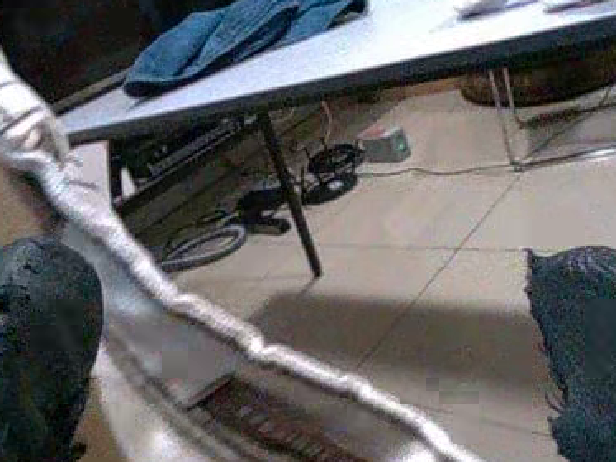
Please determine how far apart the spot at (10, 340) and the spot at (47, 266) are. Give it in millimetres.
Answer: 17 mm
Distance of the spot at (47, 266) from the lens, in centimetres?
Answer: 8.9 cm
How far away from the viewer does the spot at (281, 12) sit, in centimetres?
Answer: 106.0 cm
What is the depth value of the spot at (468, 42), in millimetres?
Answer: 608 mm
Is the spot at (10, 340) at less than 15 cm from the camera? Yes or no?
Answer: yes
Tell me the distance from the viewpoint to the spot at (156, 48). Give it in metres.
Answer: 1.115 m
